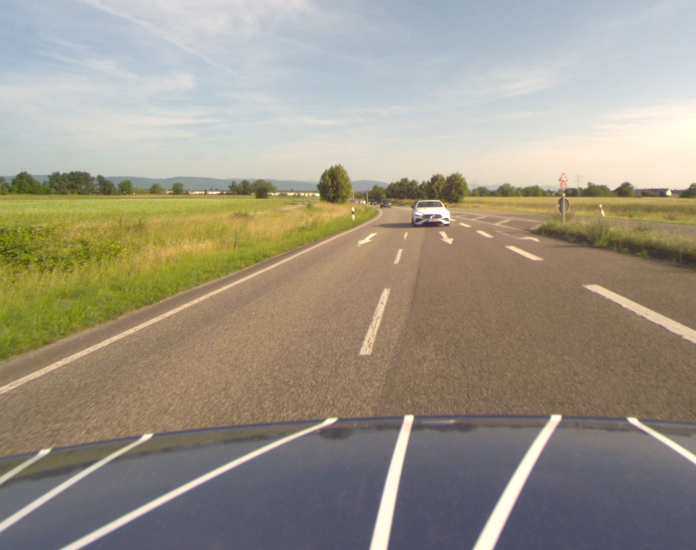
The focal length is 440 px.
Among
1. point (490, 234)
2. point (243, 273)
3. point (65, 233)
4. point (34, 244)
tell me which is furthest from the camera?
point (490, 234)

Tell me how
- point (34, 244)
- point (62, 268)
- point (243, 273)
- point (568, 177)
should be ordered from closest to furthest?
point (243, 273) < point (62, 268) < point (34, 244) < point (568, 177)

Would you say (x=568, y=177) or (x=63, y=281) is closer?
(x=63, y=281)

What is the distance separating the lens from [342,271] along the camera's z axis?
1037 centimetres

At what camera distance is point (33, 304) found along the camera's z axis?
8.64 m

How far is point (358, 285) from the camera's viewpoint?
8.56 m

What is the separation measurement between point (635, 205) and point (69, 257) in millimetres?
46575

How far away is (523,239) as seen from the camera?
15.4m

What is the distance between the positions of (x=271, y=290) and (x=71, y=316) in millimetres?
3034

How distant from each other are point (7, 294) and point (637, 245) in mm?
13903

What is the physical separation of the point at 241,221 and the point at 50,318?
61.9 feet

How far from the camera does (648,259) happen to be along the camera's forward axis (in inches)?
369

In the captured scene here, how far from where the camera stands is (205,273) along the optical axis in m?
10.0

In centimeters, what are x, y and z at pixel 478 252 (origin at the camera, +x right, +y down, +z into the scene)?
(393, -66, 1253)

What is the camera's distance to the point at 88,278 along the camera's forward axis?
11.0 m

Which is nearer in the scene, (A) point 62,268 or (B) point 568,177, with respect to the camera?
(A) point 62,268

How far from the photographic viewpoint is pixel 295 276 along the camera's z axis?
10.1 meters

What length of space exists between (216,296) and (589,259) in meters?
8.46

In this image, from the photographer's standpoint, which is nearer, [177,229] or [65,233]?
[65,233]

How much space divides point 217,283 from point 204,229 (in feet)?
38.9

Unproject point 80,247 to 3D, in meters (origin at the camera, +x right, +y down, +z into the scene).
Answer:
(-7.72, -0.93, 14.17)

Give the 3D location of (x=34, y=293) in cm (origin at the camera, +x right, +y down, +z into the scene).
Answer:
(-593, 24, 958)

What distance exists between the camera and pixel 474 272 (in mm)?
9232
